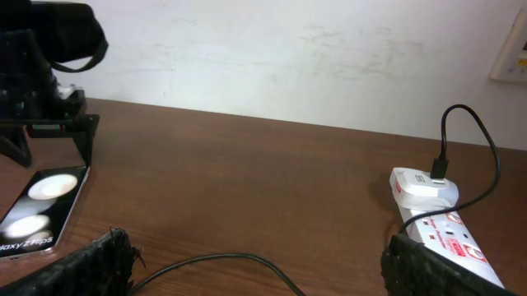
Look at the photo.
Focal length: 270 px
To grab the phone, do I steer left or right? Tell me briefly.
Left, judging by the image.
how far do I still have to push forward to be even with the phone
Use cm. Roughly is fine. Tell me briefly.
18 cm or so.
